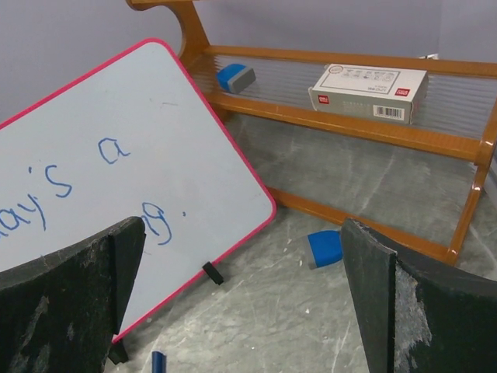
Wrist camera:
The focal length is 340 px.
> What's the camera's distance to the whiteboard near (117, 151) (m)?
Maybe 0.43 meters.
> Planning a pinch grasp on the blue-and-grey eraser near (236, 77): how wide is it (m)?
Roughly 0.05 meters.
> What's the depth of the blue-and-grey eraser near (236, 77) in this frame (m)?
Close to 0.49 meters.
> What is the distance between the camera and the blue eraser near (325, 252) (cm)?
The camera is 44 centimeters from the blue eraser near (325, 252).
